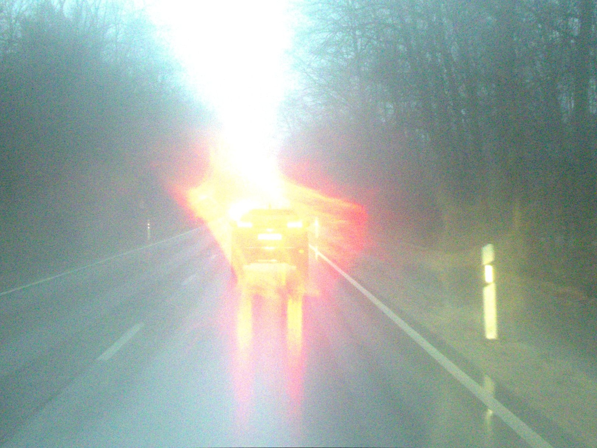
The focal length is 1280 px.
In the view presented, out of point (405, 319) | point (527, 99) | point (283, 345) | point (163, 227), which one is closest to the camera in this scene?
point (405, 319)

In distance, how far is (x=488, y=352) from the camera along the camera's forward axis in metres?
13.9

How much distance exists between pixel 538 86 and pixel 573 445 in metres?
31.8

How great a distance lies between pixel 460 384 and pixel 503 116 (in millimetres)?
28319

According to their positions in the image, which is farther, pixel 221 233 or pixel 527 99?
pixel 527 99

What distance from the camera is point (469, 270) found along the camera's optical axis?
14438mm

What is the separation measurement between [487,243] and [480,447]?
227cm

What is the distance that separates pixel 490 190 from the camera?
47.4 ft

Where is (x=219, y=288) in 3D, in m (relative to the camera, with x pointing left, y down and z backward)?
(1.71, 1.37, -27.61)

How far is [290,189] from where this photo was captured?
27.7 meters

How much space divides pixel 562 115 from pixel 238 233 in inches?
548

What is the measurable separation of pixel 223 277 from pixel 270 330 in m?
1.52

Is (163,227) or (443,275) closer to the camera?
(443,275)

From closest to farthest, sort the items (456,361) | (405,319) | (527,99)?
(456,361)
(405,319)
(527,99)

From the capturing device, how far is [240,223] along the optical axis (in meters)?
27.6

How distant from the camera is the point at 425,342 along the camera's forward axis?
1471 cm

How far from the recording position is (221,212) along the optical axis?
90.2ft

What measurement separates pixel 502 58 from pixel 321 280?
47.2 ft

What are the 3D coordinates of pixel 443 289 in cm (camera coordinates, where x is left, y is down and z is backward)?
(-163, 73, -1439)

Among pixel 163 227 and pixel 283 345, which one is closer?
pixel 283 345

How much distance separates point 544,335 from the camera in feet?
47.1

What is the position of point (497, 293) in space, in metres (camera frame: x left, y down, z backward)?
(-2.24, 0.78, -14.40)

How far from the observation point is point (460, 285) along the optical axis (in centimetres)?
1439
